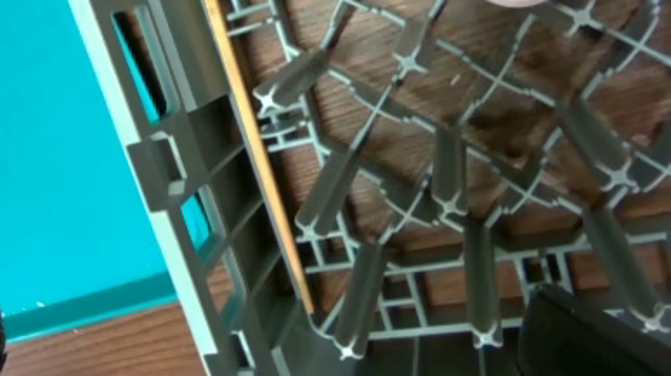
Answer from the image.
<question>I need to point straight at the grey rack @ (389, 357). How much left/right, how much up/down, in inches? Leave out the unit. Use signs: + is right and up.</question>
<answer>+2.6, -6.7</answer>
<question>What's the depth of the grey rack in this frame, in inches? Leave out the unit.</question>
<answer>11.5</answer>
